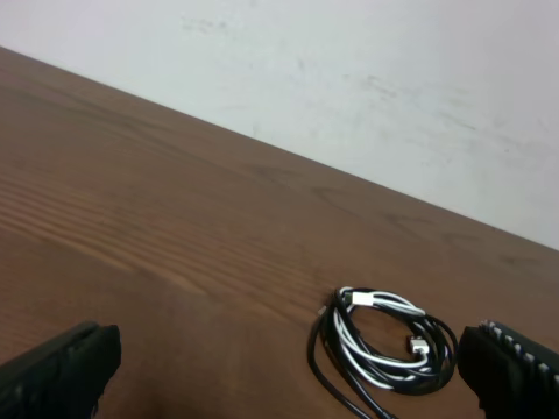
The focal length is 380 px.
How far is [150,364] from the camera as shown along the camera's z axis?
249mm

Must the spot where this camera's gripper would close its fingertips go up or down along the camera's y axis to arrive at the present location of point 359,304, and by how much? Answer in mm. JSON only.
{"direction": "down", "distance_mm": 47}

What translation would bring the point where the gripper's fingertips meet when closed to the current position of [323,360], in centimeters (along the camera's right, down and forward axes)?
(3.2, 8.4, 19.9)

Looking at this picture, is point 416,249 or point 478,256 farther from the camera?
point 478,256

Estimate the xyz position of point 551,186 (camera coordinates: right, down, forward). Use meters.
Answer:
(0.436, -0.036, 0.585)

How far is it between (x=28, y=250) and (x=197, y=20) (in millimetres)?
381

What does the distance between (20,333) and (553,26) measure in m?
0.655

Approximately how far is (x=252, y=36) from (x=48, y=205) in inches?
13.56

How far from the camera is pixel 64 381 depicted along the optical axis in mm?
78

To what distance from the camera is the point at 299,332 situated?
0.310 m

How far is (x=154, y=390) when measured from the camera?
23.6cm

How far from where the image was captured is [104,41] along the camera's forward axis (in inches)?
21.72

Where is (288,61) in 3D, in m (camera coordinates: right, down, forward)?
(0.013, -0.211, 0.537)

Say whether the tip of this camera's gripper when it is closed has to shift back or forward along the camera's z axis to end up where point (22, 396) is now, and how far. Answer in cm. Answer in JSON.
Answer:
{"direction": "back", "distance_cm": 2.8}

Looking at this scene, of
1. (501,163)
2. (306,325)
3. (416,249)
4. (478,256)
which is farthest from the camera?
(501,163)

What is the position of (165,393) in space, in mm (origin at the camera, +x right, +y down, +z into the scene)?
(-71, 115, 237)

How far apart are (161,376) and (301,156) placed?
1.384 ft

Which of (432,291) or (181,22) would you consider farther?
(181,22)

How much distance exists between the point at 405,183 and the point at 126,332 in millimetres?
484

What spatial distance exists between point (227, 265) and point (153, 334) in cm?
9.7

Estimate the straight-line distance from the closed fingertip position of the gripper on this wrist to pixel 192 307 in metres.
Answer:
0.218

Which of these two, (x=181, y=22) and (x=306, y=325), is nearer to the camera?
(x=306, y=325)

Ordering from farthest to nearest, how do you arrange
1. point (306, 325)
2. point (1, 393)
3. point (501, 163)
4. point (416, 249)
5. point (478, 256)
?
1. point (501, 163)
2. point (478, 256)
3. point (416, 249)
4. point (306, 325)
5. point (1, 393)

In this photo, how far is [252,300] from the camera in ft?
1.055

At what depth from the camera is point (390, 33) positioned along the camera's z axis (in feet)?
1.654

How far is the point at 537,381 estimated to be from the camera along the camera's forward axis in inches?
2.75

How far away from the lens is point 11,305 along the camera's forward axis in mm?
252
